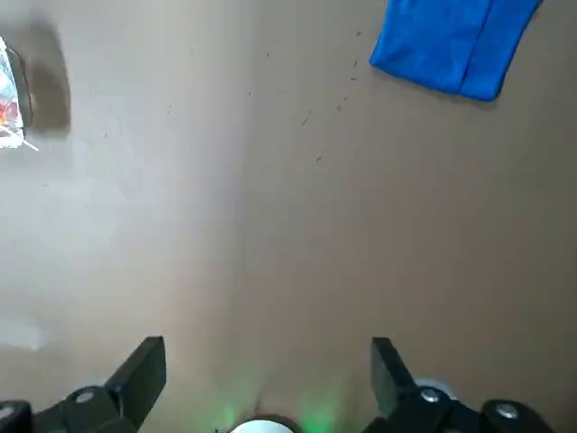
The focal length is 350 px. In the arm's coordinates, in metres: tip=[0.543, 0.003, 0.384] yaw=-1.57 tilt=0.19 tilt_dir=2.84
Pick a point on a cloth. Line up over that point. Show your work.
Cloth: at (447, 45)
Where the gripper would land: (299, 180)
Offset right in the picture: about 0.188 m
Offset up in the picture: about 0.177 m
Picture right, in the arm's axes = (cos(yaw), sin(yaw)) = (cos(-1.57), sin(-1.57)) = (0.001, -1.000)
Picture up, in the arm's axes = (-sin(yaw), cos(yaw)) = (1.000, 0.001)
Move = offset right * picture right + offset up * picture up = 0.188 * (0.001, -1.000) + 0.177 * (1.000, 0.001) = (0.177, -0.188) m
Target = tip + move = (0.543, 0.003) + (0.177, -0.188) = (0.720, -0.185) m
Length of the move = sqrt(0.177^2 + (-0.188)^2) = 0.258 m
Lined up before the move (within 0.02 m)? 0.258 >= 0.02, so no
